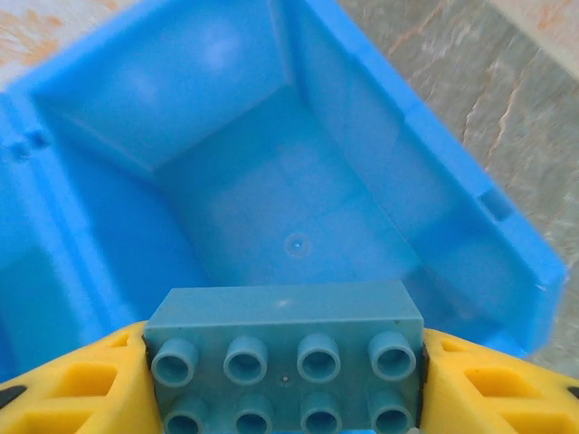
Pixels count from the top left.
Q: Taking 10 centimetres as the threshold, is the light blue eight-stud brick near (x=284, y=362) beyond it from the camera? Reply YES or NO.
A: NO
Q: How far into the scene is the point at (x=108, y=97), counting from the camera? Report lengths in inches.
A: 7.6 inches
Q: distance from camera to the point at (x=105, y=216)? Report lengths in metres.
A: 0.163 metres
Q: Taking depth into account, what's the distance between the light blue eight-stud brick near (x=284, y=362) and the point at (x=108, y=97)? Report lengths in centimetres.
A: 18.0 centimetres
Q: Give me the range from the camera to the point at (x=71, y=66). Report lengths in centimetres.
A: 16.8 centimetres
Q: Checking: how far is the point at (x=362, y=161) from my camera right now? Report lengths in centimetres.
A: 22.2 centimetres
